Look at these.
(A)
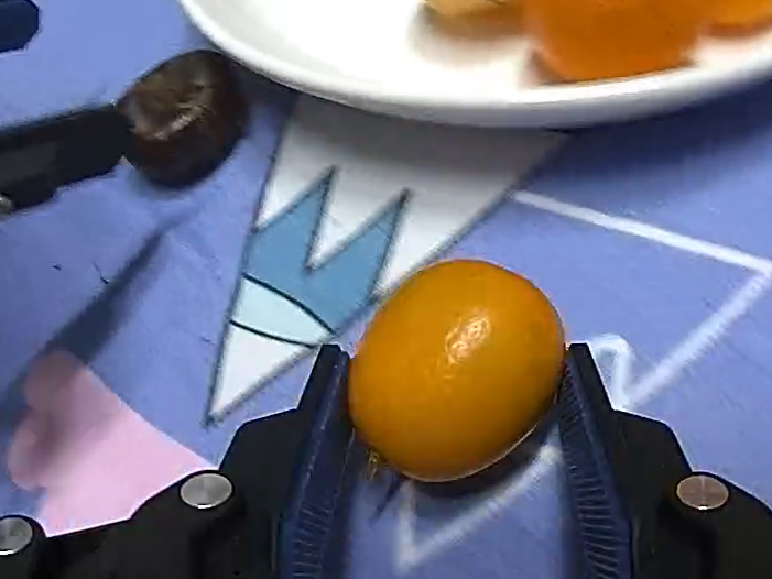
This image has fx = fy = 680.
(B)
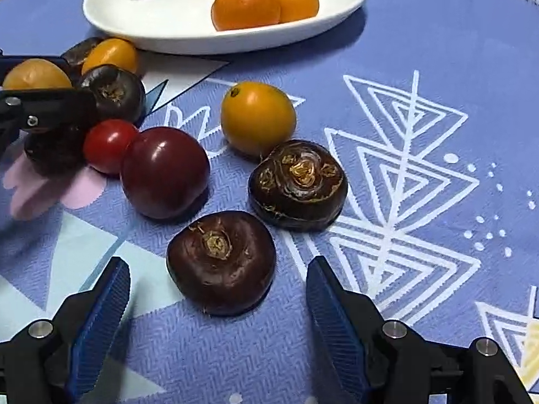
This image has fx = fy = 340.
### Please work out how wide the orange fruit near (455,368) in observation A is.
0.039m

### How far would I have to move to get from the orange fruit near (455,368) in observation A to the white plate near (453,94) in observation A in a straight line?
0.060m

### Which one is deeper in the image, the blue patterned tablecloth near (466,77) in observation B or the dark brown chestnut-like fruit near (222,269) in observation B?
the blue patterned tablecloth

